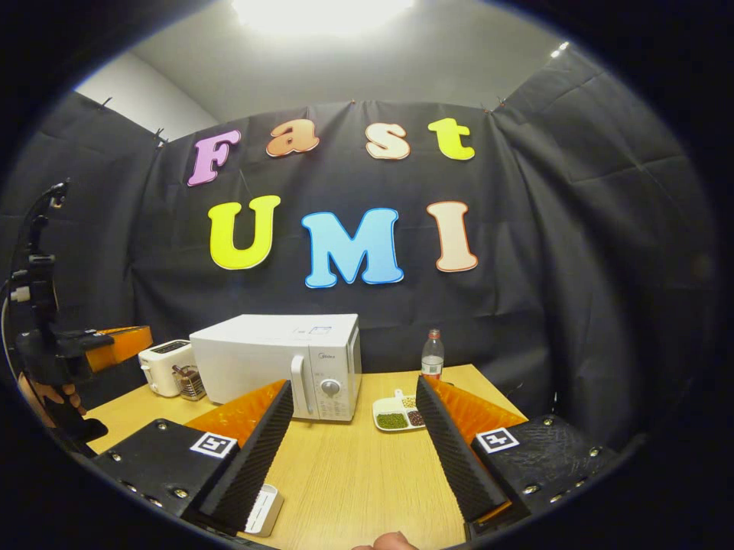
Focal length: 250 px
1. Depth-wise, pixel x=525, y=262 or the white toaster at x=164, y=367: which comes first?
white toaster at x=164, y=367
2. distance from camera to the white microwave at x=264, y=359? I need it in millimetres.
480
3. need distance the white toaster at x=164, y=367 to the white microwave at x=264, y=359
I need it in millimetres.
385
4. Along the viewing direction, how far away is pixel x=256, y=226? I need it in millimetres.
847
5. Calculate the distance from pixel x=256, y=364 to pixel x=504, y=211. I need it in millimetres.
1023
6. what depth is pixel x=355, y=378 at
I need it in millimetres.
563
7. Q: distance between pixel x=256, y=226 and pixel x=326, y=405? I need it in millimetres.
736
